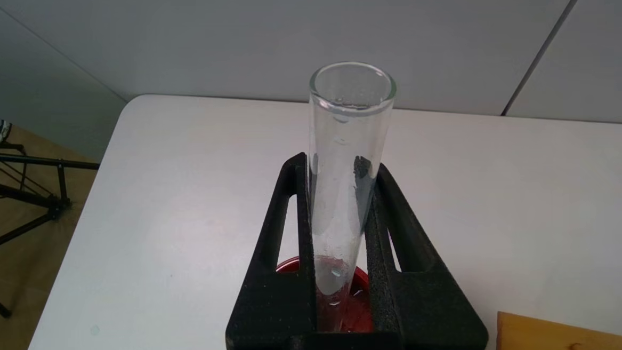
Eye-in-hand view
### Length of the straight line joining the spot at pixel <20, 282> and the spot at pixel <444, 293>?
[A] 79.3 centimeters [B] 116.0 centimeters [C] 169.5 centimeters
[C]

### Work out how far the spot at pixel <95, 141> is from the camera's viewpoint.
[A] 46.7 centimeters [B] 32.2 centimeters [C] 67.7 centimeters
[C]

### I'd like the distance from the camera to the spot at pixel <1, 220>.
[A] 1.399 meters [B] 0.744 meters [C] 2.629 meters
[A]

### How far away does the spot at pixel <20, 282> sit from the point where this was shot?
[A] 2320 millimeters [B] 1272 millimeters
[B]

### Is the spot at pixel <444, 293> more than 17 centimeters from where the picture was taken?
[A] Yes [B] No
[B]

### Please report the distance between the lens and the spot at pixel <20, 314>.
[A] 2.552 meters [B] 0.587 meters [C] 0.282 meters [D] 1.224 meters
[D]

